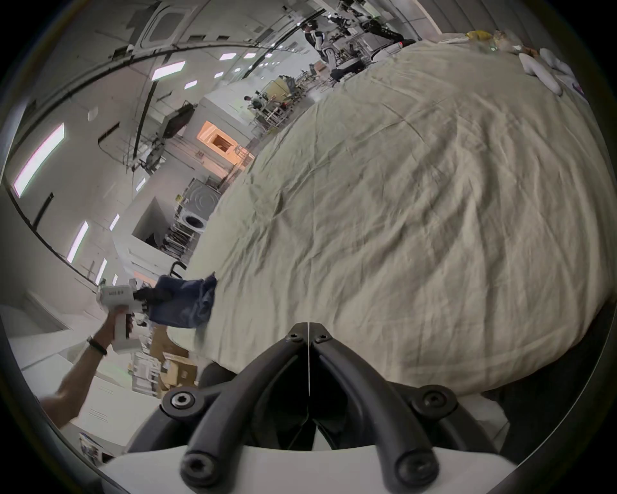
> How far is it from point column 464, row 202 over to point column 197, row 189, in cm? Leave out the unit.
310.6
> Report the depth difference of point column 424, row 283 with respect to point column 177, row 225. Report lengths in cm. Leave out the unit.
-583.3
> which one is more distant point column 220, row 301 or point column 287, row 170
point column 287, row 170
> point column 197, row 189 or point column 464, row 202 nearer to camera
point column 464, row 202
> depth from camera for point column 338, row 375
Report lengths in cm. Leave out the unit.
6.3
